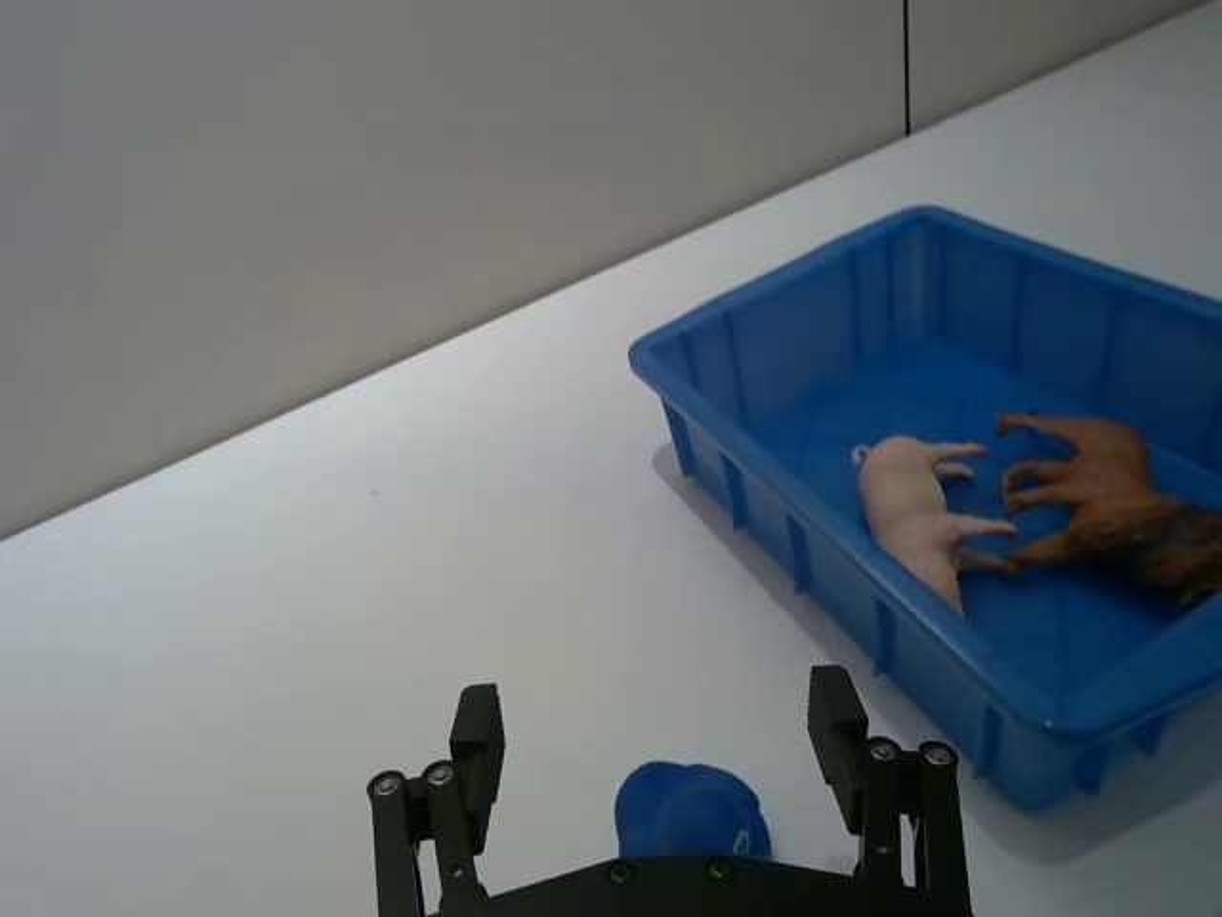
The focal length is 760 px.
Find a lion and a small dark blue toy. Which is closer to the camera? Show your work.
Lion: pixel (1108, 526), depth ≈ 25.4 cm
Small dark blue toy: pixel (692, 812), depth ≈ 21.2 cm
Comparison: 21.2 < 25.4
Closer: small dark blue toy
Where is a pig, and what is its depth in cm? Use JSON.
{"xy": [915, 526], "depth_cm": 27.8}
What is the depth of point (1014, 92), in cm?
63.8
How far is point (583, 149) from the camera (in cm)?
53.3
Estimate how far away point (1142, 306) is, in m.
0.287
